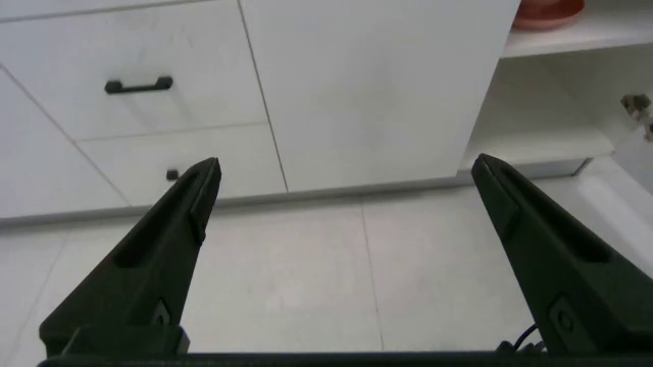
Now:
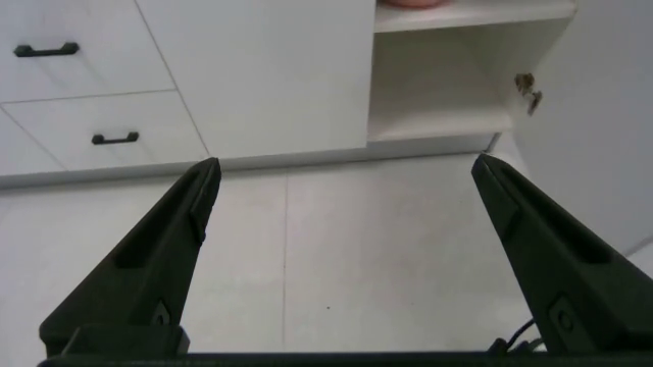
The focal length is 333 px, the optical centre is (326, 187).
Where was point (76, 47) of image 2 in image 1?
[170, 82]
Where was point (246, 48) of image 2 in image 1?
[367, 80]
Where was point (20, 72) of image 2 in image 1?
[105, 109]
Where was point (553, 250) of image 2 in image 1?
on the gripper
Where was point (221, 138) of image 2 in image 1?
[310, 171]
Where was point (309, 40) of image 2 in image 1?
[439, 71]
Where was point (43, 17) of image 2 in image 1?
[141, 50]
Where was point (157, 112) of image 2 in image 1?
[246, 147]
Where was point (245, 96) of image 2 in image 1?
[349, 129]
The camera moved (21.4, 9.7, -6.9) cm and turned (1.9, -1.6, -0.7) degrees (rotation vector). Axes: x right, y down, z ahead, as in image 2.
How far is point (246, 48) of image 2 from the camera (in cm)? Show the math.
In image 1: (367, 80)
Lens distortion: small
With the camera's turn undone = (367, 80) rotated by (-1.9, 1.6, 0.7) degrees = (377, 92)
Disparity in x = 377 - 246 = 131 px
Pixels from centre = 377 - 326 = 51 px
Depth = (focal length * move right - pixels from centre * move ahead) / disparity = (333 * 21.4 - 51 * (-6.9)) / 131 = (7126.2 - (-351.9)) / 131 = 7478.1 / 131 = 57.1 cm
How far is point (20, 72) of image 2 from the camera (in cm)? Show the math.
In image 1: (105, 109)
Lens distortion: small
With the camera's turn undone = (105, 109) rotated by (-1.9, 1.6, 0.7) degrees = (121, 119)
Disparity in x = 121 - 20 = 101 px
Pixels from centre = 121 - 326 = -205 px
Depth = (focal length * move right - pixels from centre * move ahead) / disparity = (333 * 21.4 - (-205) * (-6.9)) / 101 = (7126.2 - 1414.5) / 101 = 5711.7 / 101 = 56.6 cm
